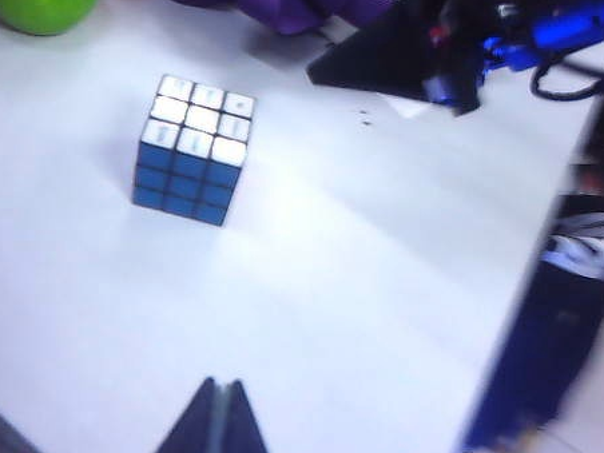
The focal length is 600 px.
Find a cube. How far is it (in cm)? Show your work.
Pixel: (194, 140)
Opposite edges: (175, 214), (209, 85)
Size in the image = √((209 - 175)² + (214 - 85)²) = 133 px
Actual size ≈ 7.8 cm
Depth = focal length · actual size / size in the image = 600 · 7.8 / 133 = 35.2 cm
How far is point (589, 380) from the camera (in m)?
1.301
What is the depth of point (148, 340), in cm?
30.5
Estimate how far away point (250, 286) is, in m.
0.339
